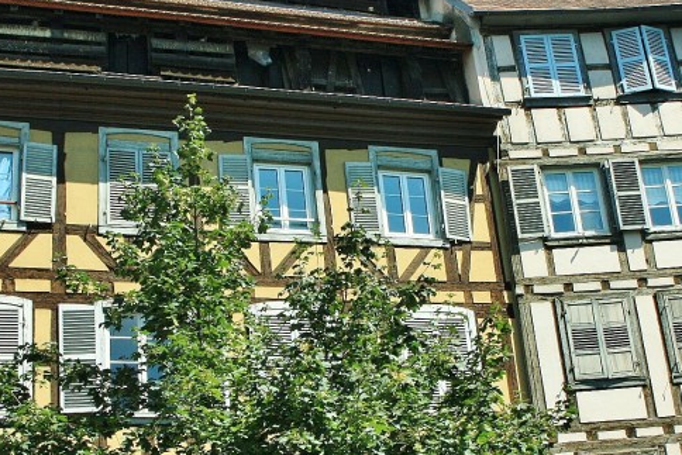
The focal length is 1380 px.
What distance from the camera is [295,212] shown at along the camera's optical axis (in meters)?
20.6

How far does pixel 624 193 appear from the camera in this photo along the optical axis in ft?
71.0

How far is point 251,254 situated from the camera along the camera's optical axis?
19.9 metres

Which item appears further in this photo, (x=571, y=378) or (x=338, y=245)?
(x=571, y=378)

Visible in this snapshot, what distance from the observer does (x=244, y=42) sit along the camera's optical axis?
865 inches

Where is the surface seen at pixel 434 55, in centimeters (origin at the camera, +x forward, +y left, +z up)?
(2298, -155, 285)

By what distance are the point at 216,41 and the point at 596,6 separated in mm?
6578

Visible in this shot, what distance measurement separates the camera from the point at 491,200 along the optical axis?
21604mm

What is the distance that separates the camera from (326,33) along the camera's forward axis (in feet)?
72.2

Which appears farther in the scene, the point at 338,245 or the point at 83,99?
the point at 83,99

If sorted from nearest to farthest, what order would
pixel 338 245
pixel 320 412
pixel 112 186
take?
pixel 320 412, pixel 338 245, pixel 112 186

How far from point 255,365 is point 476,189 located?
8.68 meters

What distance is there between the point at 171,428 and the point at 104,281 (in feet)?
20.8

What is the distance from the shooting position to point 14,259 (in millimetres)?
18805

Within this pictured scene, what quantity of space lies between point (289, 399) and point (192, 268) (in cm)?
210

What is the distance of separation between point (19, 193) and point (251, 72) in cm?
446

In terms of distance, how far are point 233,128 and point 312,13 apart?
300cm

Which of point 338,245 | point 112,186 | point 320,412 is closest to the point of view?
point 320,412

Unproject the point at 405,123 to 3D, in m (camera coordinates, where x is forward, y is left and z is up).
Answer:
(21.51, -1.00, 1.62)

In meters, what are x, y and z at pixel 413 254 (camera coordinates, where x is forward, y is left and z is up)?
(20.68, -1.09, -0.40)

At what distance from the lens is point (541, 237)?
21166 millimetres

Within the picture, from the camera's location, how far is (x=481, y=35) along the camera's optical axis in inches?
895

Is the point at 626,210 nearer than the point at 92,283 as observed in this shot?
No
